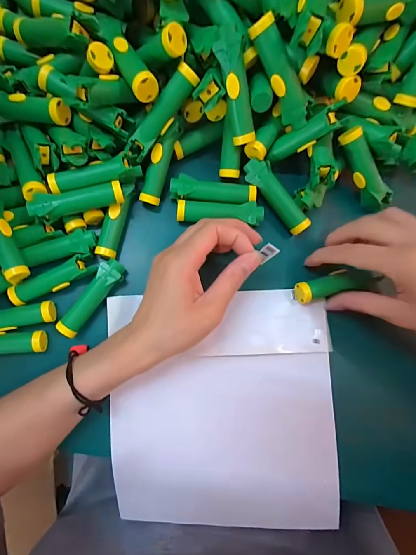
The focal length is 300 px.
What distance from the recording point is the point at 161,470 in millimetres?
294

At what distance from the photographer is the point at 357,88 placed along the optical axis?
26.7 centimetres

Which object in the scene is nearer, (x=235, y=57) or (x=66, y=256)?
(x=235, y=57)

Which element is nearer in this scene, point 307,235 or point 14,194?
point 14,194

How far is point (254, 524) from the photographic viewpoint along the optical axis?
11.55 inches

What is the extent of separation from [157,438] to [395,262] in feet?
0.88

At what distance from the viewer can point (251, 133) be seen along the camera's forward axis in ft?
0.90

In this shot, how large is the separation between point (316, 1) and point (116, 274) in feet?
0.82

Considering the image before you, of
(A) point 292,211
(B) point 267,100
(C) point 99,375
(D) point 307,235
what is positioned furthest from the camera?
(D) point 307,235

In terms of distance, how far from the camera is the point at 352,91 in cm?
26.8

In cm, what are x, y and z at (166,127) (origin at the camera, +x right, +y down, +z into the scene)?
(-3.7, -12.8, 26.6)

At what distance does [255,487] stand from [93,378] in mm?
212

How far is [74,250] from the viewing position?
266 mm

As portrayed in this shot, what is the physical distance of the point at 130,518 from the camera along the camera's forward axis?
27.8cm

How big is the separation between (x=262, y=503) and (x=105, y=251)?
0.985ft

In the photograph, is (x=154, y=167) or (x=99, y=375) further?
(x=154, y=167)

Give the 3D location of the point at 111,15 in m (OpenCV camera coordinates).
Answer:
(-0.084, -0.221, 0.264)

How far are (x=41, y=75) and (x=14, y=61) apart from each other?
7.5cm

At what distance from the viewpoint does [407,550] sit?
2.220 feet

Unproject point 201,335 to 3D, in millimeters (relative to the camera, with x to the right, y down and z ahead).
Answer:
(-6, 46, 231)

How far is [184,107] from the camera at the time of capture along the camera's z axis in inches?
10.92

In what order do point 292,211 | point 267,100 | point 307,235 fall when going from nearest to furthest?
point 267,100 → point 292,211 → point 307,235

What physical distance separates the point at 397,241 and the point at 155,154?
20.9 centimetres
